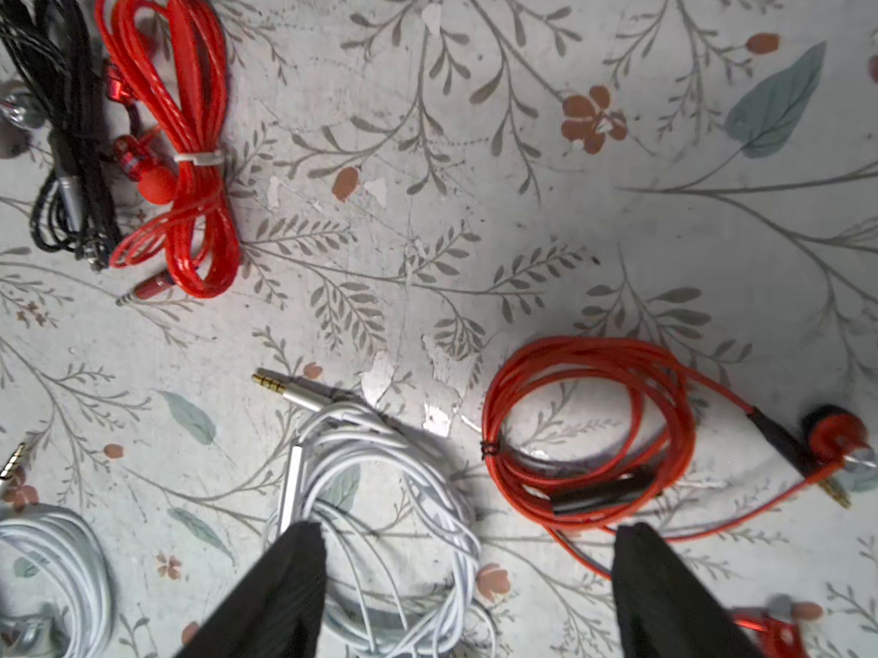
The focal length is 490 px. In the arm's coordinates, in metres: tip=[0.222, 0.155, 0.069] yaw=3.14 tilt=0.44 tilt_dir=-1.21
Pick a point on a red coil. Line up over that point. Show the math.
Red coil: at (590, 424)
Where the gripper would land: (507, 435)
Offset right in the picture ≈ 0.025 m
Offset up in the picture ≈ 0.002 m
Picture right, in the arm's axes = (cos(yaw), sin(yaw)) = (cos(3.14), sin(3.14)) = (-1.000, 0.002)
Picture up, in the arm's axes = (-sin(yaw), cos(yaw)) = (-0.002, -1.000)
Move = offset right * picture right + offset up * picture up = 0.025 * (-1.000, 0.002) + 0.002 * (-0.002, -1.000) = (-0.025, -0.002) m
Target = tip + move = (0.222, 0.155) + (-0.025, -0.002) = (0.197, 0.153) m
Distance to move = sqrt((-0.025)^2 + (-0.002)^2) = 0.025 m
Lined up before moving (within 0.02 m)? 0.025 >= 0.02, so no
